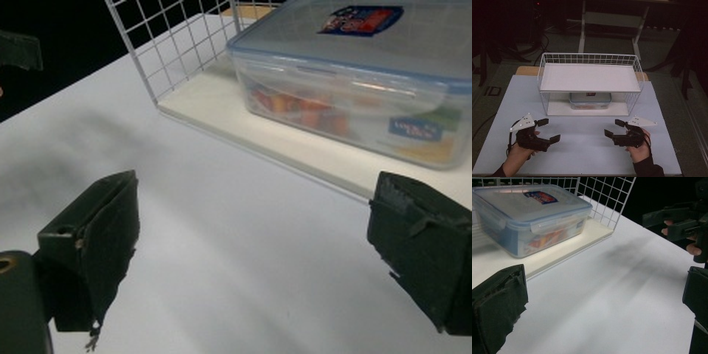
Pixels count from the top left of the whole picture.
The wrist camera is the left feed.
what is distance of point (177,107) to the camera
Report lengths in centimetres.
The camera is 35.3 cm from point (177,107).
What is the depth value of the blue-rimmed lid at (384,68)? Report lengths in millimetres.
Approximately 186 mm.
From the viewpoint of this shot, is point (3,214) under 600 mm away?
yes
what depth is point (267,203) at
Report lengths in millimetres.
246 mm from the camera.
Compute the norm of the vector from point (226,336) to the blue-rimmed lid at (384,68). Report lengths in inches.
Estimated: 7.0 in.
